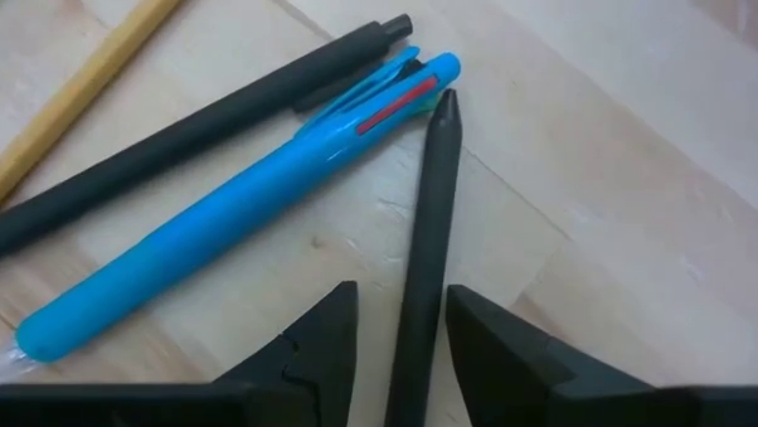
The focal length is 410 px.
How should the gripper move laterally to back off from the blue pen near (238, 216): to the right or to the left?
right
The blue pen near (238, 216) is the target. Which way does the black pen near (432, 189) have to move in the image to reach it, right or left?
left
